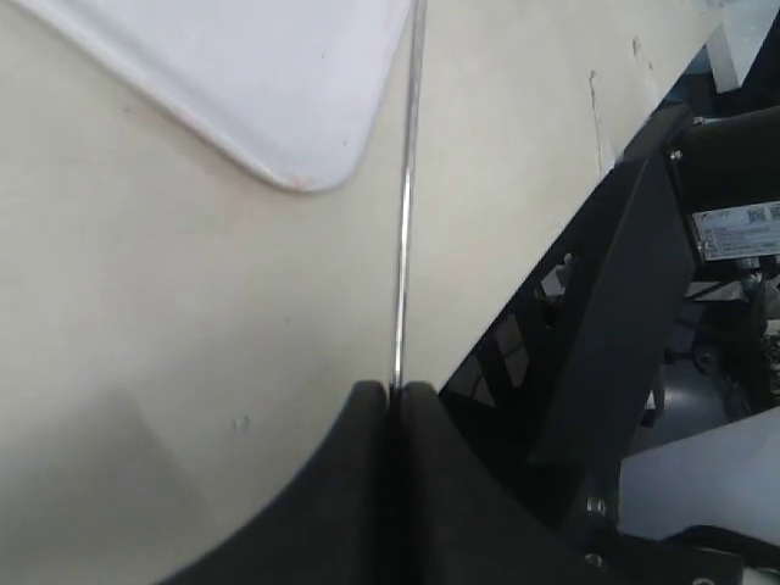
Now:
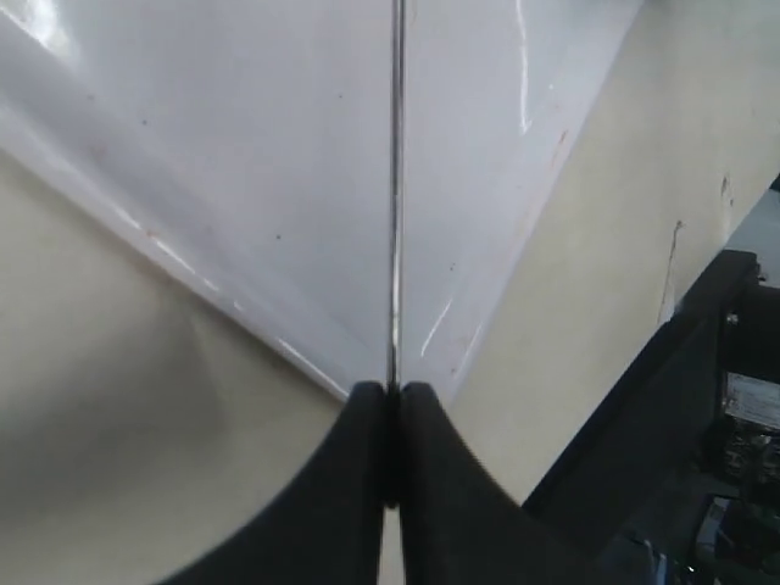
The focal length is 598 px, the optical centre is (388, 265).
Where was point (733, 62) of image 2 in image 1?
out of view
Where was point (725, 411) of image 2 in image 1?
[705, 256]
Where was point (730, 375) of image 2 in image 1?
[696, 217]
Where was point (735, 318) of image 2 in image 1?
[679, 154]
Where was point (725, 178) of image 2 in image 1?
[634, 40]
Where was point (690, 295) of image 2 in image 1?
[630, 148]
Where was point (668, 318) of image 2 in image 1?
[611, 166]
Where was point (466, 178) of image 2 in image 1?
out of view
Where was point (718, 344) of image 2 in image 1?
[671, 185]
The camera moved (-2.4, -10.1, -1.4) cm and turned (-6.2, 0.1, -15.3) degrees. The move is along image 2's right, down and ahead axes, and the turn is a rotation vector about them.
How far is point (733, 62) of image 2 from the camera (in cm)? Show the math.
Match in image 1: out of view, so can't triangulate
Depth: about 45.1 cm
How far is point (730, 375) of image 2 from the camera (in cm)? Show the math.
Match in image 1: (696, 217)
Lens distortion: small
Without the rotation = (696, 217) rotated by (6.2, -0.1, 15.3) degrees = (707, 236)
Disparity in y = 236 - 375 = -139 px
Pixels from centre = 236 - 265 = -29 px
Depth = (focal length * move down - pixels from centre * move ahead) / disparity = (598 * (-10.1) - (-29) * (-1.4)) / (-139) = (-6039.8 - 40.6) / (-139) = -6080.4 / (-139) = 43.7 cm
